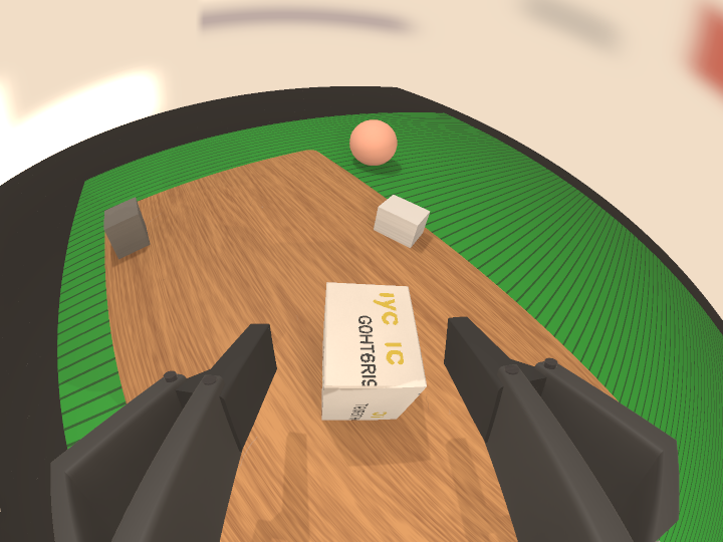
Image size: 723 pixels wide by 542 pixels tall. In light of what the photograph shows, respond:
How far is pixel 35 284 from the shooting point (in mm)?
905

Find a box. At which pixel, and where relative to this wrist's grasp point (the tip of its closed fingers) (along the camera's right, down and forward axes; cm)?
[370, 352], offset (0.5, 0.4, 0.6)

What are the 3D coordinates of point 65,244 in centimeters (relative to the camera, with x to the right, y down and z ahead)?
(-188.8, -17.0, 114.8)

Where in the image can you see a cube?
(126, 228)

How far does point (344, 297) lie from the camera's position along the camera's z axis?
150 millimetres

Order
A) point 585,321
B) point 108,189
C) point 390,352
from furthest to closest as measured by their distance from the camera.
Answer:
point 108,189
point 585,321
point 390,352

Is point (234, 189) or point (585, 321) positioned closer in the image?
point (585, 321)

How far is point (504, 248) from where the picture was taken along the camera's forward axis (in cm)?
30.6

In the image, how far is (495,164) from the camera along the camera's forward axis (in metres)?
0.504

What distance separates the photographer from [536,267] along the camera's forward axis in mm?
292

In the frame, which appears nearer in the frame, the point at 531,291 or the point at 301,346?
the point at 301,346

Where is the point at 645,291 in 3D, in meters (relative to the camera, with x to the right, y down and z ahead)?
(0.456, 0.033, 0.304)

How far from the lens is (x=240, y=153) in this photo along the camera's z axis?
387mm

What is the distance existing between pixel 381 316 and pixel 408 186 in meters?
0.268

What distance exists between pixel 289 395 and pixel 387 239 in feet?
0.576

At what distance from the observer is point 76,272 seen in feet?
0.633

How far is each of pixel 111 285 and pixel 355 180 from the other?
30.4 centimetres

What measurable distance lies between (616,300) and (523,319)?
7.54 inches

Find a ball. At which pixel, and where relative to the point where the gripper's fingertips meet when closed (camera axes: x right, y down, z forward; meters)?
[373, 143], offset (0.016, -0.199, 0.226)

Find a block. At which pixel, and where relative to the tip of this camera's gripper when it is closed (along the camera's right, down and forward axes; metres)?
(401, 220), offset (0.038, -0.081, 0.142)

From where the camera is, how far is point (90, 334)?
0.518 feet
